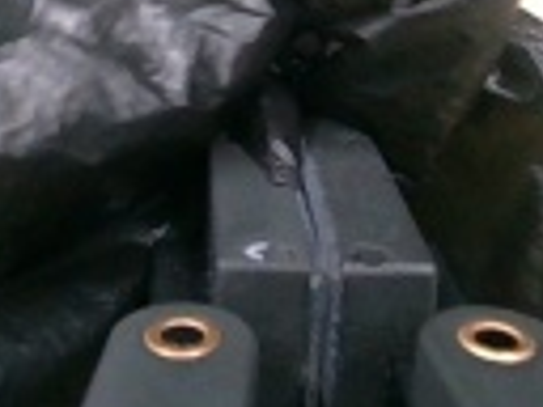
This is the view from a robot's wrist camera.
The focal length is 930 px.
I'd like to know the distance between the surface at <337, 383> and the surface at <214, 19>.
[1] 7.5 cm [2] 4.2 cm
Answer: [2] 4.2 cm
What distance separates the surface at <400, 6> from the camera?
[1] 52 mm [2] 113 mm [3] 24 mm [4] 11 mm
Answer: [2] 113 mm
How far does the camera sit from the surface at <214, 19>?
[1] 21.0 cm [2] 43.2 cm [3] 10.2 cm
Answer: [3] 10.2 cm
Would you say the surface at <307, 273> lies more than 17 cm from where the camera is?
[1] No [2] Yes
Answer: [1] No
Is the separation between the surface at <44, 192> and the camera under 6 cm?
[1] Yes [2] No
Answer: [2] No
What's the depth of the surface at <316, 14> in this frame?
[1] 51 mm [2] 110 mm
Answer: [2] 110 mm
